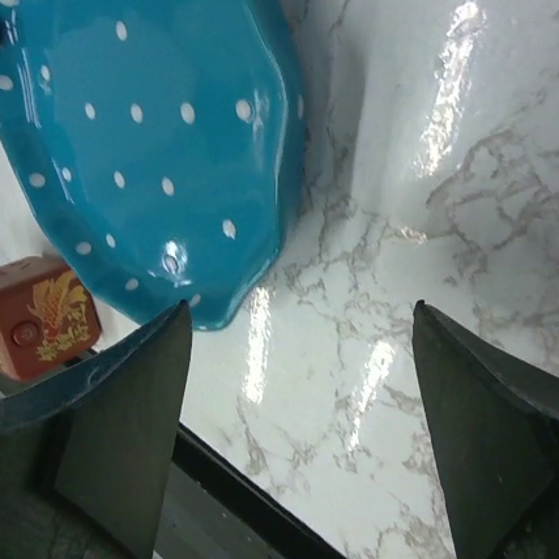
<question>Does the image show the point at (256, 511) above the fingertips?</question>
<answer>no</answer>
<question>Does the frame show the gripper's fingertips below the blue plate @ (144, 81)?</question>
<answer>yes</answer>
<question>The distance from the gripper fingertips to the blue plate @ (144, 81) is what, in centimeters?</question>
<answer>approx. 12 centimetres</answer>
